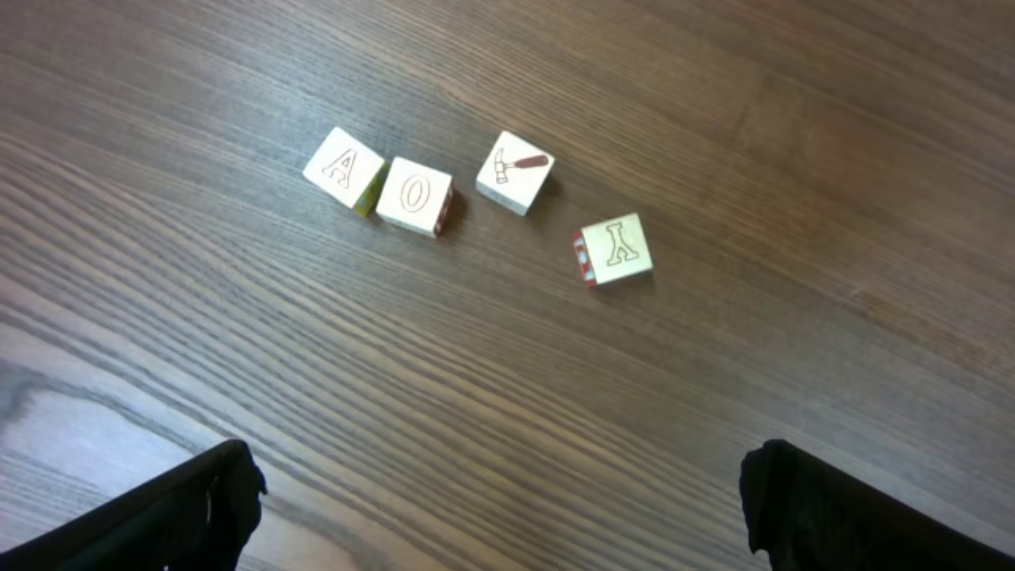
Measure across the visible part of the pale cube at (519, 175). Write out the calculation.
Physical size ≈ 2.9 cm
Endpoints: (488, 159), (540, 187)
Apparent size = √((540 - 488)² + (187 - 159)²) = 59 px
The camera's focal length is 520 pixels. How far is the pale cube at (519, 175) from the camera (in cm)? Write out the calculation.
Depth = focal length × physical size / apparent size = 520 × 2.9 / 59 = 25.6 cm
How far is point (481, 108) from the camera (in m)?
0.289
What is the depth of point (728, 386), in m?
0.293
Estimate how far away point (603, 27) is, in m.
0.294
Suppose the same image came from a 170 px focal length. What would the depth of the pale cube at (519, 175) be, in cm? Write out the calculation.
Depth = focal length × physical size / apparent size = 170 × 2.9 / 59 = 8.4 cm
